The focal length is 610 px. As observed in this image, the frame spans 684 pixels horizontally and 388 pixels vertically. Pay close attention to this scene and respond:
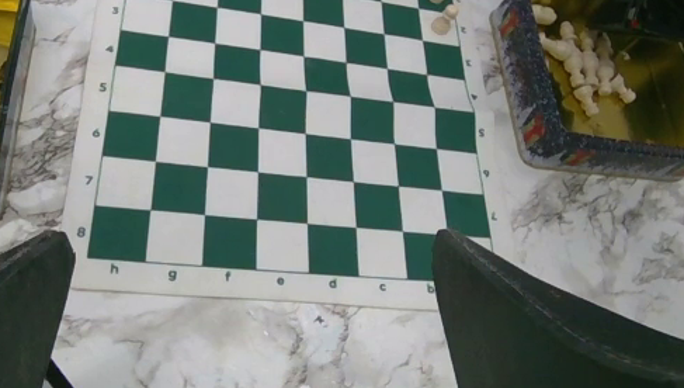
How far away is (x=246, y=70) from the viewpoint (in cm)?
47.6

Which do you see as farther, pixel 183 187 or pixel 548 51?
pixel 548 51

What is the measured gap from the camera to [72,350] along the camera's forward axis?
1.169ft

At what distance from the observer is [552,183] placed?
0.534 metres

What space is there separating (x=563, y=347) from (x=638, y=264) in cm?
49.2

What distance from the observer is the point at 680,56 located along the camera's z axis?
59.1 cm

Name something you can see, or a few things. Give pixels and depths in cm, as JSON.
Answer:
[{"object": "board", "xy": [283, 103], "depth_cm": 47.5}]

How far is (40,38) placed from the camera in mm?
429

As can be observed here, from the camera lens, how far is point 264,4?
20.01 inches

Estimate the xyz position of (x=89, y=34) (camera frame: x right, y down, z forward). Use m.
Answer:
(-0.194, -0.122, 0.444)

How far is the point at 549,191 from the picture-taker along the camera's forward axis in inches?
20.82

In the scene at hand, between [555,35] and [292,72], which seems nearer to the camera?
[292,72]

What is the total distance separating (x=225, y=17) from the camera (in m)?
0.490

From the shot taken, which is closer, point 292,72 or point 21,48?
point 21,48

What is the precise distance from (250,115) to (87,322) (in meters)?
0.190

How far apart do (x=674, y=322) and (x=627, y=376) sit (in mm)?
510

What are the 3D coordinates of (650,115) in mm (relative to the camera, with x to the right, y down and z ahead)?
(287, -74, 596)

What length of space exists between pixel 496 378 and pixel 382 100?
16.18 inches
